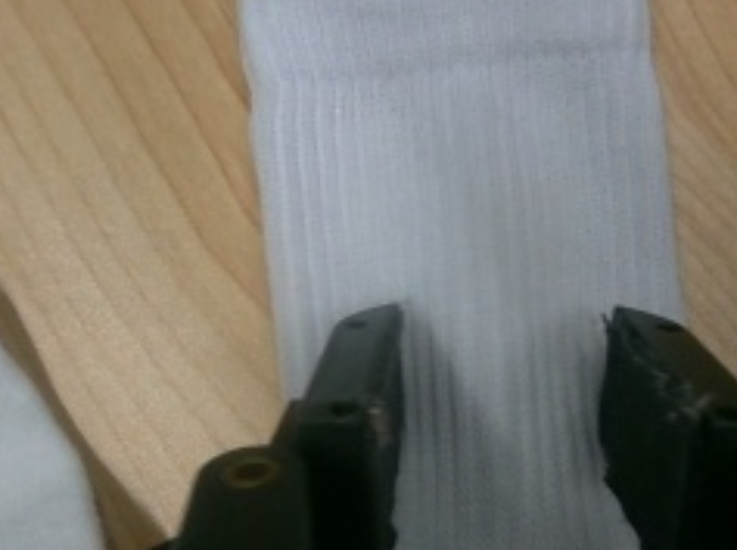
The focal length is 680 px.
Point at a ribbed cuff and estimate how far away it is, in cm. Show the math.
Position in the image: (371, 20)
Endpoints: (244, 21), (648, 21)
Apparent span = 648 - 244 = 404 px
Real span ≈ 7.3 cm
Depth = focal length · real span / apparent span = 680 · 7.3 / 404 = 12.3 cm
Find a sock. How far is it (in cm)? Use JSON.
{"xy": [458, 116], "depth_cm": 11.9}
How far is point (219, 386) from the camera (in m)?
0.113
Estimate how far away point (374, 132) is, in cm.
11.9
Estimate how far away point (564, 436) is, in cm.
9.5
